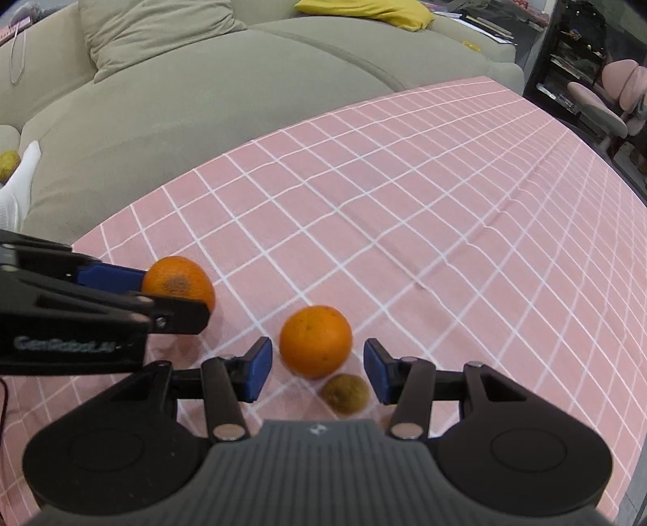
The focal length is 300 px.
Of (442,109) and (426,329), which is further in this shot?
(442,109)

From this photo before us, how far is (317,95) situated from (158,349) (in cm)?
41.1

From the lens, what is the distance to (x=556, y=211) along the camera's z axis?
0.299m

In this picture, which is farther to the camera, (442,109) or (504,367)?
(442,109)

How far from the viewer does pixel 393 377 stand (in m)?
0.100

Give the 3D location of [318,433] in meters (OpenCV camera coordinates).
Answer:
(0.000, 0.031, 0.053)

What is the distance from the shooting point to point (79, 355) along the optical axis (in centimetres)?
6.3

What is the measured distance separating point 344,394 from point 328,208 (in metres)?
0.160

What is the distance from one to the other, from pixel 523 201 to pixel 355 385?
0.299 metres

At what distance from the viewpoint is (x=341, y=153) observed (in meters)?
0.309

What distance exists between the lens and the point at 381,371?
107mm

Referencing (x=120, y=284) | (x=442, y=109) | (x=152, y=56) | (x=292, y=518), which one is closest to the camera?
(x=292, y=518)

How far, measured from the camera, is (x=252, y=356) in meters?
0.113

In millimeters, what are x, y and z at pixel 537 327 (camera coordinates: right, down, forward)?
(188, 48, 210)

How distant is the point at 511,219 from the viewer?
27.6cm

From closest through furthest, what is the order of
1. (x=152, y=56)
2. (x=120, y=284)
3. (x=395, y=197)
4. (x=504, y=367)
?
(x=120, y=284) → (x=504, y=367) → (x=395, y=197) → (x=152, y=56)

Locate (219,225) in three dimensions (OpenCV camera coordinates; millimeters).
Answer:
(-86, -40, 245)

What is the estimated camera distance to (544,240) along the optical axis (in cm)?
26.7

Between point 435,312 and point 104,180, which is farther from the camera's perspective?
point 104,180

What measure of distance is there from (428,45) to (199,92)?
655mm

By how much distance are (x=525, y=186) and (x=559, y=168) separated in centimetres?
15.4

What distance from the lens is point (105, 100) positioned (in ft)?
1.228

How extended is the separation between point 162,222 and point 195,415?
0.169 meters
